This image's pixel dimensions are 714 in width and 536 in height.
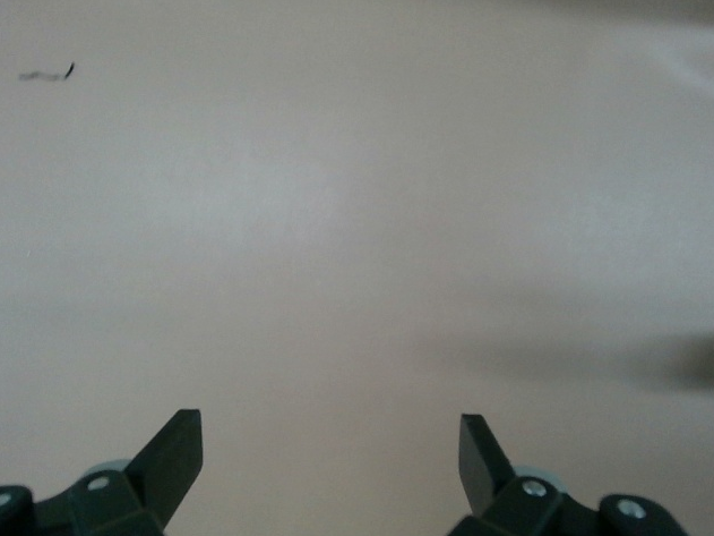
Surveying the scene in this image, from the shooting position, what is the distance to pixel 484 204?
1.980ft

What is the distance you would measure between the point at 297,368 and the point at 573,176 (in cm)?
46.9

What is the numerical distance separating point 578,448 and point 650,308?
0.719 ft

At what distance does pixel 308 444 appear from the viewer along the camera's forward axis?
0.640 meters

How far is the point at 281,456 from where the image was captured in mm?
644

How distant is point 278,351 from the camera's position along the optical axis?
635 mm

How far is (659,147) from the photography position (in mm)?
584

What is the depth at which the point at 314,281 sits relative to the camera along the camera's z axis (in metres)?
0.626

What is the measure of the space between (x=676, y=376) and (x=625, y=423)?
0.094 m

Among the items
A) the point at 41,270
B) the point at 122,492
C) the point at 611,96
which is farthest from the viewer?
the point at 41,270

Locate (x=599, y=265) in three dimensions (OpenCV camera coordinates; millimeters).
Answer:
(333, -3, 598)

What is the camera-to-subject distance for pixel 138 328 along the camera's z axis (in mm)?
647

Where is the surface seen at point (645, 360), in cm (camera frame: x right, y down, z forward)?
(40.1, 12.9, 60.2)

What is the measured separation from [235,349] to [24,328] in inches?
12.94

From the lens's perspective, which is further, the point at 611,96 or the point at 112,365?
the point at 112,365

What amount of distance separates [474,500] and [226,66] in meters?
0.638

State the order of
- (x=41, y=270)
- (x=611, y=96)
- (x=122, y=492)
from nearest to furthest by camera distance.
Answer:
1. (x=122, y=492)
2. (x=611, y=96)
3. (x=41, y=270)

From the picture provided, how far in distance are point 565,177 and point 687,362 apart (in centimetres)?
30.7

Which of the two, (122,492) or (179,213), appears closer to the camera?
(122,492)

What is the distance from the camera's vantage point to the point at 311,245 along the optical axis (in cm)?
62.3

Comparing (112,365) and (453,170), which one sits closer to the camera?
(453,170)

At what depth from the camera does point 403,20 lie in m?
0.596

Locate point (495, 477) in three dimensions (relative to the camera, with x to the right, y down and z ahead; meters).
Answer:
(0.036, 0.055, 0.114)
